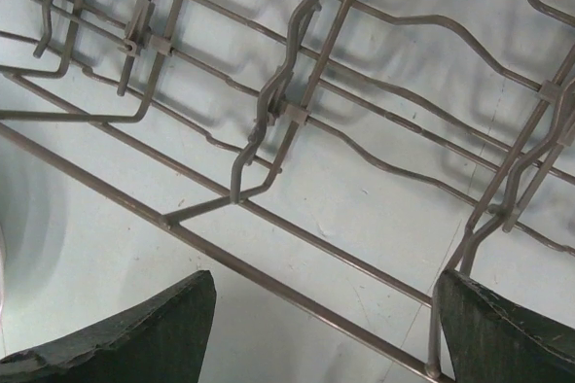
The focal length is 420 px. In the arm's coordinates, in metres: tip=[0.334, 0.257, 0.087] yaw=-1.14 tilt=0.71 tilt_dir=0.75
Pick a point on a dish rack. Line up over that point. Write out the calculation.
Dish rack: at (569, 94)
Spot straight below the gripper: (364, 229)
Gap right in the image ≈ 0.093 m
Gap up in the image ≈ 0.066 m
Image right, in the arm's axes = (cos(yaw), sin(yaw)) = (cos(-1.14), sin(-1.14)) = (0.418, -0.909)
Image up, in the arm's axes = (-sin(yaw), cos(yaw)) = (0.909, 0.418)
Move = gap right · image right + gap up · image up = 0.093 · (0.418, -0.909) + 0.066 · (0.909, 0.418) = (0.099, -0.057) m
Goal = tip + move = (0.334, 0.257) + (0.099, -0.057) = (0.433, 0.200) m
Length of the move = √(0.099² + (-0.057)²) = 0.114 m
Lined up before the move (within 0.02 m)? 0.114 ≥ 0.02, so no
